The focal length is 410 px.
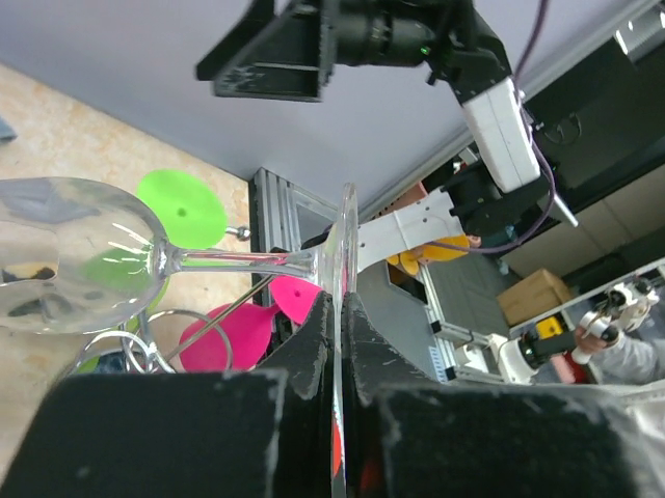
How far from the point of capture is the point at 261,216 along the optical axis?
0.823 meters

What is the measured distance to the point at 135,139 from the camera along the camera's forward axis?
0.685 metres

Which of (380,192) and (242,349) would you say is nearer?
(242,349)

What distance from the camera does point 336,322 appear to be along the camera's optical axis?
11.4 cm

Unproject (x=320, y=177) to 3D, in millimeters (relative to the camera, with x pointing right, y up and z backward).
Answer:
(-40, 168, -950)

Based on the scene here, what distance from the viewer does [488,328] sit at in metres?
3.674

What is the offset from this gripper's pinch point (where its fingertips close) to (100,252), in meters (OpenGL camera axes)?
(-0.096, 0.018, -0.012)

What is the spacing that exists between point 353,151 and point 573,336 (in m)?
0.832

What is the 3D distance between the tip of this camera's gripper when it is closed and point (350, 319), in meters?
0.035

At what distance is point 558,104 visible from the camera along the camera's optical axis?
0.950m

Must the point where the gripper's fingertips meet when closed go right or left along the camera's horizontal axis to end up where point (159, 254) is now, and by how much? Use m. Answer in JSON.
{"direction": "left", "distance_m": 0.077}

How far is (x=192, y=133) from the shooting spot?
2.563 ft

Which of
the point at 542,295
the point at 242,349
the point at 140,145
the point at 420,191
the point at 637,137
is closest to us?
the point at 242,349

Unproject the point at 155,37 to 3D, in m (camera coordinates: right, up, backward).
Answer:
(-0.286, 0.332, -0.630)

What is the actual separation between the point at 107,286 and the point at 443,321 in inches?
39.80

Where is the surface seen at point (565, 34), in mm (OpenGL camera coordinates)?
(424, 400, -747)

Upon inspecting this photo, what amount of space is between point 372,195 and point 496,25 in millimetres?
452

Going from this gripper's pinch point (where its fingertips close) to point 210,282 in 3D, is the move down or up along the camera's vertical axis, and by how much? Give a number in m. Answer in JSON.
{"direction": "down", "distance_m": 0.033}

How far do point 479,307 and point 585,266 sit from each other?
1.879 meters

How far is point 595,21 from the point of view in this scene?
0.729m

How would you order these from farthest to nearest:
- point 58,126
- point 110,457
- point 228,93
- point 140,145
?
point 140,145 > point 58,126 > point 228,93 > point 110,457

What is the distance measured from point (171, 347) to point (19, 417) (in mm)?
175

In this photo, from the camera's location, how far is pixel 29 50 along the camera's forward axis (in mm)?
614

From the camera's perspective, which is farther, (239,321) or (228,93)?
(239,321)

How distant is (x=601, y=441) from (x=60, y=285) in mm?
186

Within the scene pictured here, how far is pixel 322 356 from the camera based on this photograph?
3.47 inches

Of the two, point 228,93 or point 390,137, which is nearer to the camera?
point 228,93
